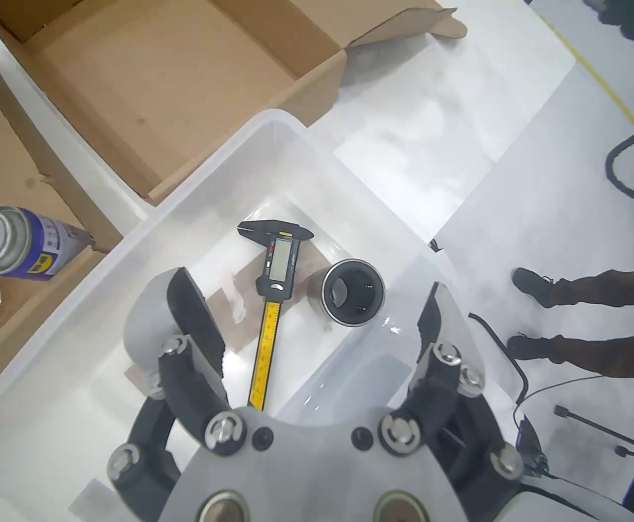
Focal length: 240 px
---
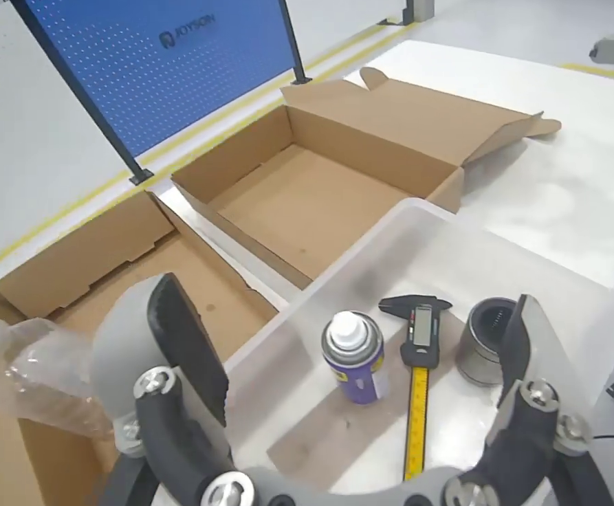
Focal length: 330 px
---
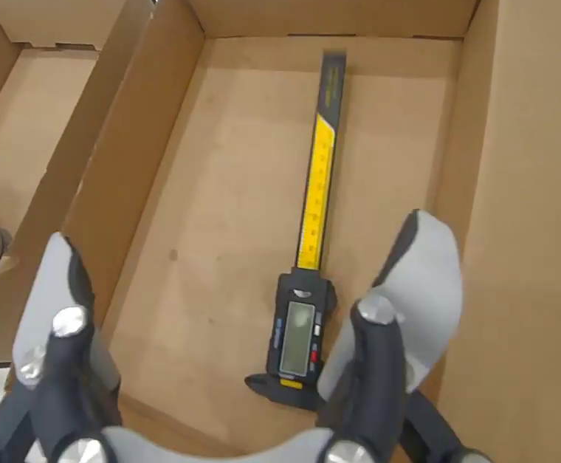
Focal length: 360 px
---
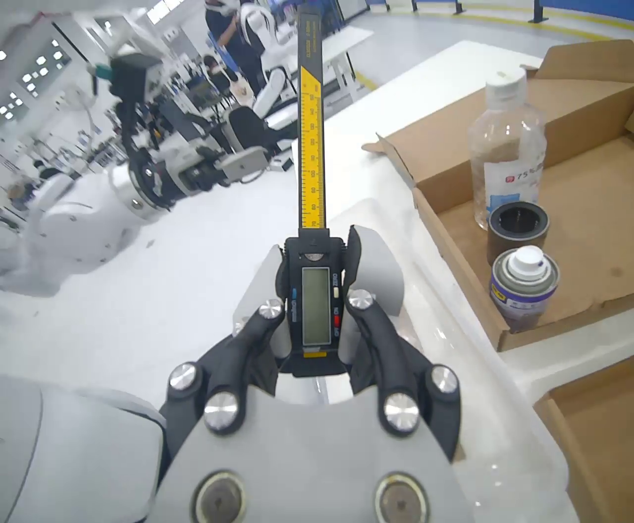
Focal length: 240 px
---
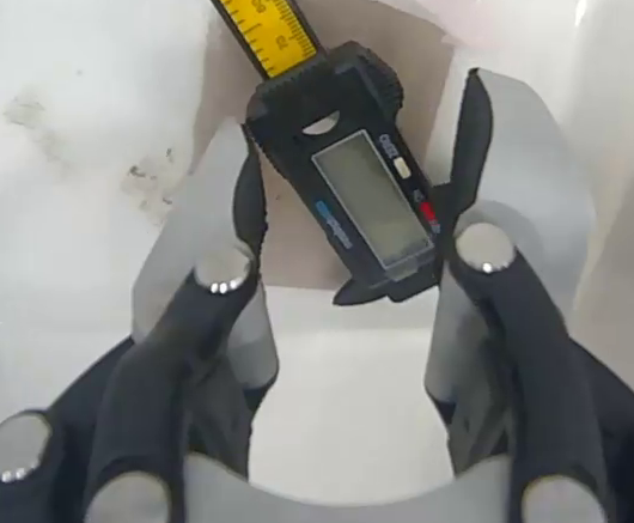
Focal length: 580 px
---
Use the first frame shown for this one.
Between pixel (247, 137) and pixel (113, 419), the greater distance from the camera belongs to pixel (113, 419).
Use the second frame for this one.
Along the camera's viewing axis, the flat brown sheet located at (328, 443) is 0.266 m out.
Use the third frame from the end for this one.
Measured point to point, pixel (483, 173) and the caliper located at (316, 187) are 0.093 m apart.
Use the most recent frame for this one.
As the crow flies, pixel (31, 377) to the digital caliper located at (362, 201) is 0.128 m.
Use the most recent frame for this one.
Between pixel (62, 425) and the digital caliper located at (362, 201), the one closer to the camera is pixel (62, 425).
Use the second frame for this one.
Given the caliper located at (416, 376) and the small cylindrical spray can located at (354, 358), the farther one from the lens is the caliper.
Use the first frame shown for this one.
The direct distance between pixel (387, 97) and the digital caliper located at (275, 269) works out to 0.252 m.
